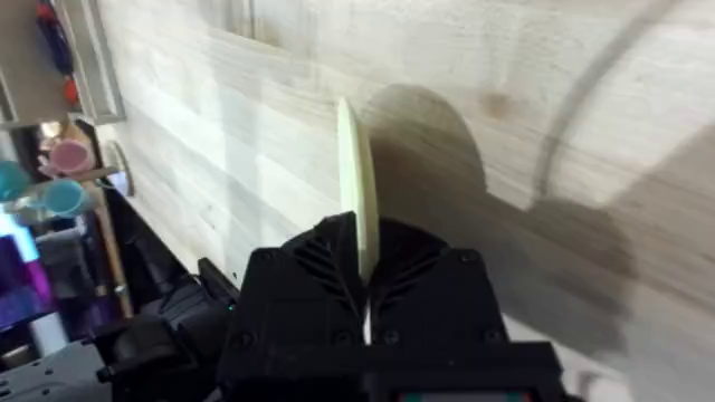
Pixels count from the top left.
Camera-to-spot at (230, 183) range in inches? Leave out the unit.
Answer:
16.0
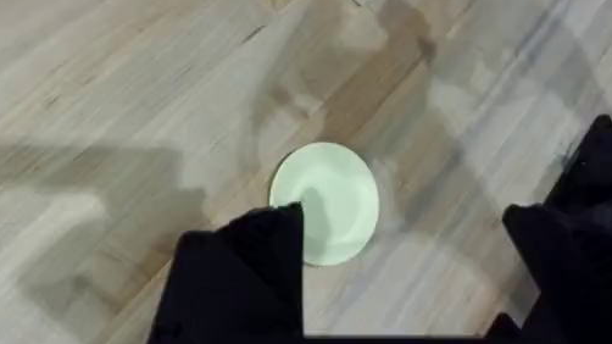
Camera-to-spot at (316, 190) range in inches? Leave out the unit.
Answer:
16.4
